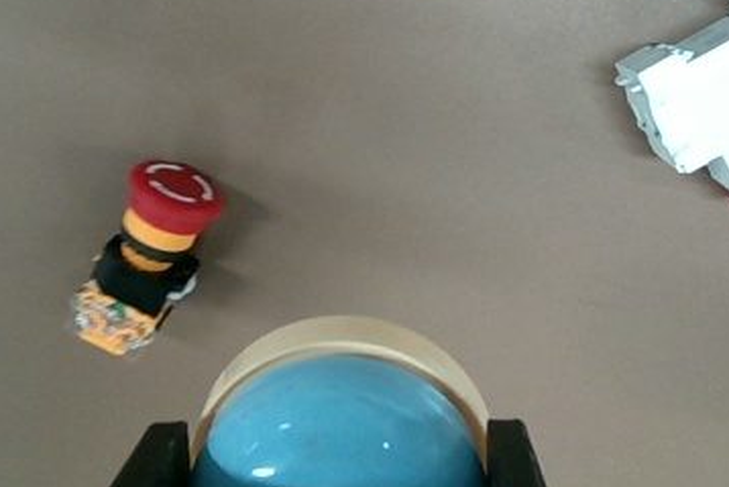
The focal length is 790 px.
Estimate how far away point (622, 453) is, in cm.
35.8
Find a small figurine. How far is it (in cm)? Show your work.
Position in the image: (145, 267)
Edge pixels: (106, 351), (191, 166)
Size in the image = √((191 - 106)² + (351 - 166)²) = 204 px
Real size ≈ 8.4 cm
Distance = focal length · real size / size in the image = 790 · 8.4 / 204 = 32.5 cm
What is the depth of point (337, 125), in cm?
32.4
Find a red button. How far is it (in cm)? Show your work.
Position in the image: (176, 196)
Edge pixels: (129, 197), (222, 197)
Size in the image = 222 - 129 = 93 px
Real size ≈ 3.6 cm
Distance = focal length · real size / size in the image = 790 · 3.6 / 93 = 30.6 cm
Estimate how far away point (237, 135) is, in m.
0.326
